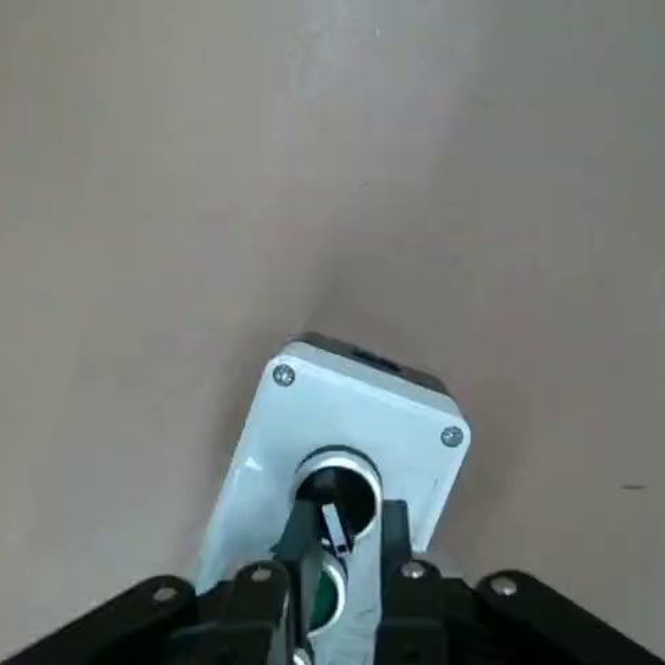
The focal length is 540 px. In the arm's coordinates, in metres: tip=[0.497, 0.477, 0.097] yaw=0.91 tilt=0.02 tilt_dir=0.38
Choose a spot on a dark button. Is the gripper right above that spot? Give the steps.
Dark button: at (337, 470)
Spot straight below the gripper: (357, 512)
Error right in the picture ≈ -0.006 m
Error up in the picture ≈ 0.013 m
Picture right, in the arm's axes = (cos(yaw), sin(yaw)) = (cos(0.91), sin(0.91)) = (0.614, 0.790)
Picture up, in the arm's axes = (-sin(yaw), cos(yaw)) = (-0.790, 0.614)
Move = error right × picture right + error up × picture up = -0.006 × (0.614, 0.790) + 0.013 × (-0.790, 0.614) = (-0.014, 0.003) m
Goal = tip + move = (0.497, 0.477) + (-0.014, 0.003) = (0.483, 0.480) m
Distance to move = √((-0.014)² + 0.003²) = 0.014 m
Lined up (within 0.02 m)? 0.014 < 0.02, so yes
